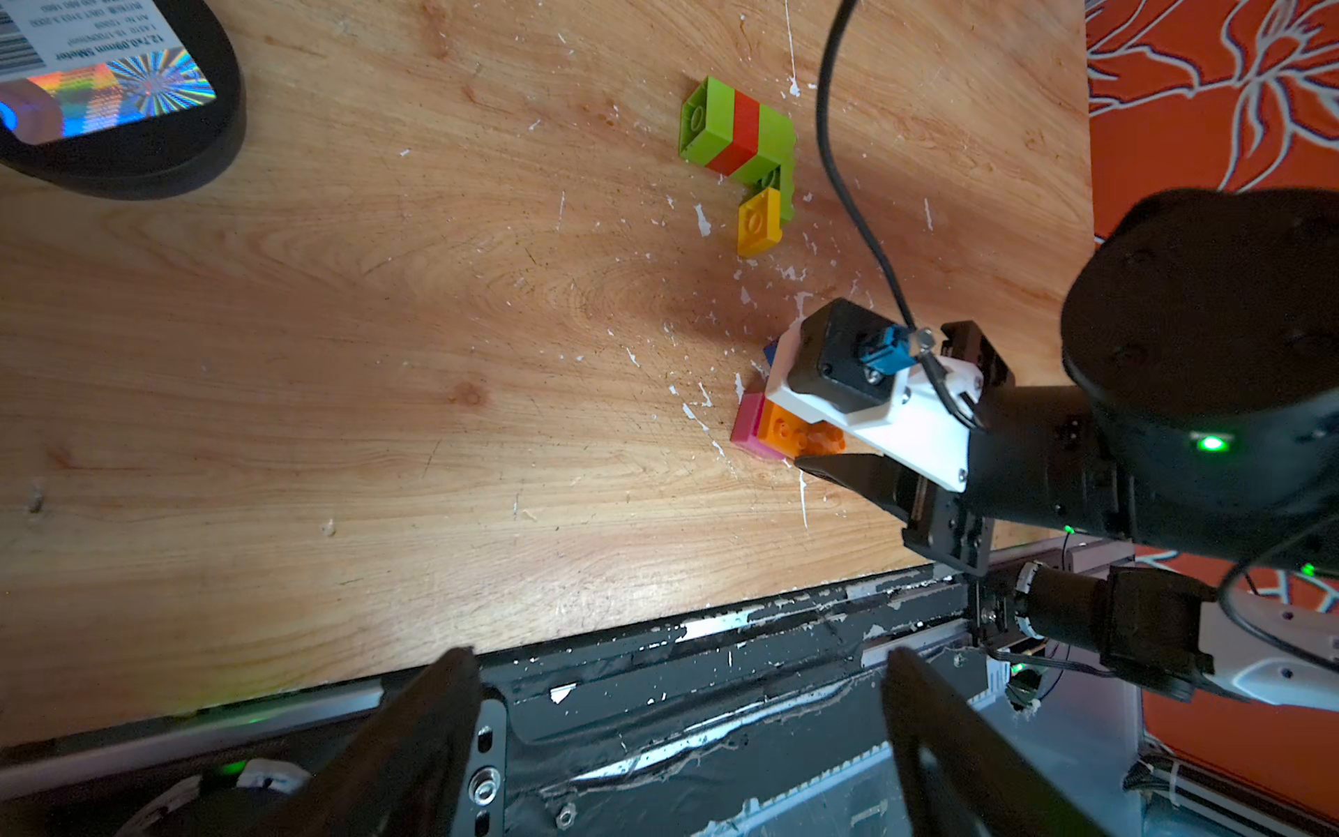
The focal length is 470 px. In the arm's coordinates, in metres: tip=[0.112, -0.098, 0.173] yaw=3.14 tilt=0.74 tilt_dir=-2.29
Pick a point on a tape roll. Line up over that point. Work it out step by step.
Tape roll: at (123, 109)
Spot straight below the gripper: (509, 534)
Gap right in the image ≈ -0.132 m
Gap up in the image ≈ 0.148 m
Image right, in the arm's axes = (cos(yaw), sin(yaw)) = (cos(3.14), sin(3.14)) = (-1.000, 0.002)
Image up, in the arm's axes = (-sin(yaw), cos(yaw)) = (-0.002, -1.000)
Move = gap right × image right + gap up × image up = -0.132 × (-1.000, 0.002) + 0.148 × (-0.002, -1.000) = (0.132, -0.148) m
Goal = tip + move = (0.112, -0.098) + (0.132, -0.148) = (0.244, -0.246) m
Length of the move = √(0.132² + (-0.148)²) = 0.198 m
Lined up to begin with (within 0.02 m)? 0.198 ≥ 0.02, so no
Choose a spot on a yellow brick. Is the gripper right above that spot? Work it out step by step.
Yellow brick: at (758, 221)
Spot straight below the gripper: (509, 534)
Gap right in the image ≈ 0.145 m
Gap up in the image ≈ 0.173 m
Image right, in the arm's axes = (cos(yaw), sin(yaw)) = (cos(3.14), sin(3.14)) = (-1.000, 0.002)
Image up, in the arm's axes = (-sin(yaw), cos(yaw)) = (-0.002, -1.000)
Move = gap right × image right + gap up × image up = 0.145 × (-1.000, 0.002) + 0.173 × (-0.002, -1.000) = (-0.145, -0.173) m
Goal = tip + move = (0.112, -0.098) + (-0.145, -0.173) = (-0.033, -0.271) m
Length of the move = √((-0.145)² + (-0.173)²) = 0.226 m
Lined up (within 0.02 m)? 0.226 ≥ 0.02, so no
